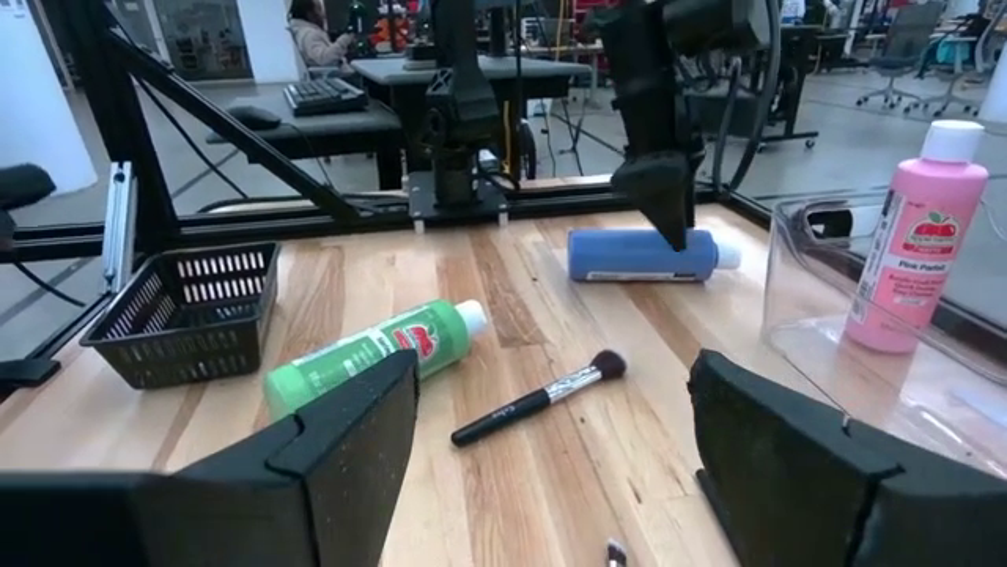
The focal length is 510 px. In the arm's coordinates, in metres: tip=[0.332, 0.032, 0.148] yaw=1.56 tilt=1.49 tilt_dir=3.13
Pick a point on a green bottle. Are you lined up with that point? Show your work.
Green bottle: at (435, 329)
Where the gripper would land if it went straight down: below the picture
Offset right in the picture ≈ -0.064 m
Offset up in the picture ≈ 0.222 m
Picture right, in the arm's axes = (cos(yaw), sin(yaw)) = (cos(1.56), sin(1.56)) = (0.011, 1.000)
Picture up, in the arm's axes = (-sin(yaw), cos(yaw)) = (-1.000, 0.011)
Move = offset right × picture right + offset up × picture up = -0.064 × (0.011, 1.000) + 0.222 × (-1.000, 0.011) = (-0.223, -0.062) m
New position = tip + move = (0.332, 0.032) + (-0.223, -0.062) = (0.109, -0.030) m
Length of the move = √((-0.223)² + (-0.062)²) = 0.231 m
Lined up (within 0.02 m)? 0.231 ≥ 0.02, so no
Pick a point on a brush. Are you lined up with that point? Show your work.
Brush: at (606, 367)
Where the gripper would land if it went straight down: below the picture
Offset right in the picture ≈ 0.057 m
Offset up in the picture ≈ 0.216 m
Picture right, in the arm's axes = (cos(yaw), sin(yaw)) = (cos(1.56), sin(1.56)) = (0.011, 1.000)
Picture up, in the arm's axes = (-sin(yaw), cos(yaw)) = (-1.000, 0.011)
Move = offset right × picture right + offset up × picture up = 0.057 × (0.011, 1.000) + 0.216 × (-1.000, 0.011) = (-0.215, 0.059) m
New position = tip + move = (0.332, 0.032) + (-0.215, 0.059) = (0.117, 0.091) m
Length of the move = √((-0.215)² + 0.059²) = 0.223 m
Lined up (within 0.02 m)? 0.223 ≥ 0.02, so no
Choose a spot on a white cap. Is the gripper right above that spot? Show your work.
White cap: at (952, 140)
Where the gripper would land if it went straight down: below the picture
Offset right in the picture ≈ 0.276 m
Offset up in the picture ≈ 0.241 m
Picture right, in the arm's axes = (cos(yaw), sin(yaw)) = (cos(1.56), sin(1.56)) = (0.011, 1.000)
Picture up, in the arm's axes = (-sin(yaw), cos(yaw)) = (-1.000, 0.011)
Move = offset right × picture right + offset up × picture up = 0.276 × (0.011, 1.000) + 0.241 × (-1.000, 0.011) = (-0.238, 0.279) m
New position = tip + move = (0.332, 0.032) + (-0.238, 0.279) = (0.094, 0.311) m
Length of the move = √((-0.238)² + 0.279²) = 0.367 m
Lined up (within 0.02 m)? 0.367 ≥ 0.02, so no
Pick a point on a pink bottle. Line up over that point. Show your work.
Pink bottle: at (938, 183)
Where the gripper would land if it went straight down: below the picture
Offset right in the picture ≈ 0.271 m
Offset up in the picture ≈ 0.233 m
Picture right, in the arm's axes = (cos(yaw), sin(yaw)) = (cos(1.56), sin(1.56)) = (0.011, 1.000)
Picture up, in the arm's axes = (-sin(yaw), cos(yaw)) = (-1.000, 0.011)
Move = offset right × picture right + offset up × picture up = 0.271 × (0.011, 1.000) + 0.233 × (-1.000, 0.011) = (-0.230, 0.274) m
New position = tip + move = (0.332, 0.032) + (-0.230, 0.274) = (0.102, 0.306) m
Length of the move = √((-0.230)² + 0.274²) = 0.358 m
Already lined up (within 0.02 m)? 0.358 ≥ 0.02, so no
